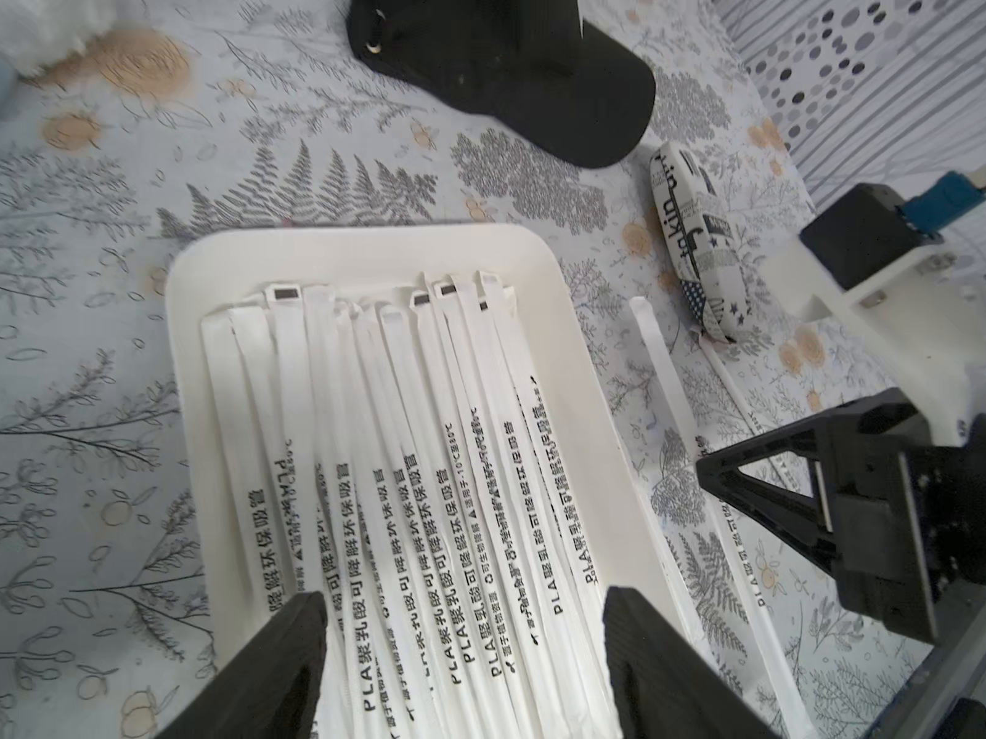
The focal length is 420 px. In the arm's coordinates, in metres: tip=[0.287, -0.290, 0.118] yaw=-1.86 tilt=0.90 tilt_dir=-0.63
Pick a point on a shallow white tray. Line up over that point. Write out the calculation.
Shallow white tray: pixel (358, 260)
Going straight down, the gripper lands at: (371, 577)
Gap right in the picture ≈ -0.018 m
Gap up in the picture ≈ 0.135 m
Picture right, in the arm's axes = (cos(yaw), sin(yaw)) = (cos(-1.86), sin(-1.86)) = (-0.285, -0.958)
Picture up, in the arm's axes = (-sin(yaw), cos(yaw)) = (0.958, -0.285)
Move = gap right * picture right + gap up * picture up = -0.018 * (-0.285, -0.958) + 0.135 * (0.958, -0.285) = (0.134, -0.021) m
New position = tip + move = (0.287, -0.290) + (0.134, -0.021) = (0.421, -0.311) m
Distance to move = sqrt(0.134^2 + (-0.021)^2) = 0.136 m
Lined up to begin with (within 0.02 m)? 0.136 >= 0.02, so no
